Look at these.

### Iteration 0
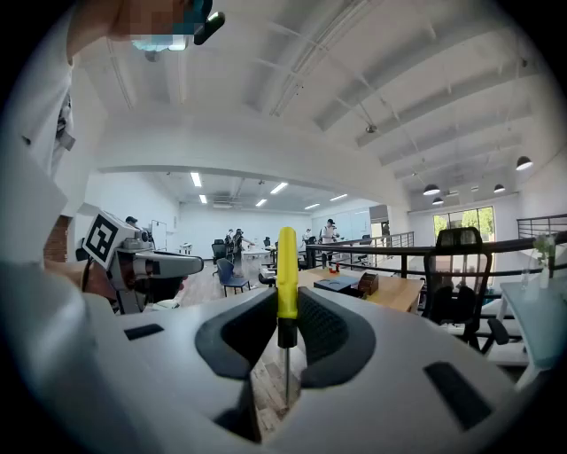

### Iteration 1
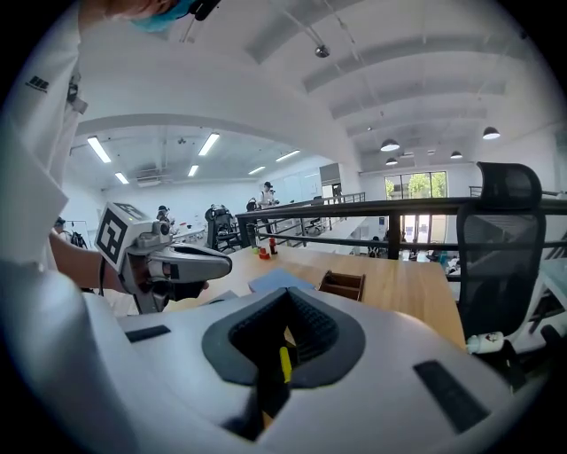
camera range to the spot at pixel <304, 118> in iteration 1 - 2.5 m
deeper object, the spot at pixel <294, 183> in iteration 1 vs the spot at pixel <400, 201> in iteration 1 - The spot at pixel <294, 183> in iteration 1
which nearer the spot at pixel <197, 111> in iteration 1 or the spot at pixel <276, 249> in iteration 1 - The spot at pixel <276, 249> in iteration 1
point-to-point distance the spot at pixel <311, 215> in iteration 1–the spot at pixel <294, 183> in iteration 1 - 5.0 m
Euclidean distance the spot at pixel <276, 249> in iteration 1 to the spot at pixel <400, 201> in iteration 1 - 0.8 m
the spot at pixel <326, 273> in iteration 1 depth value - 0.3 m
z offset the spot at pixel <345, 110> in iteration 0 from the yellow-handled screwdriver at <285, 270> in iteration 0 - 2.0 m
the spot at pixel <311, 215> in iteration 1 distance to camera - 0.9 m
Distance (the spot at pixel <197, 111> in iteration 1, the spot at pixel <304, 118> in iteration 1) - 2.3 m
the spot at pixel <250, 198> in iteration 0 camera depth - 6.2 m
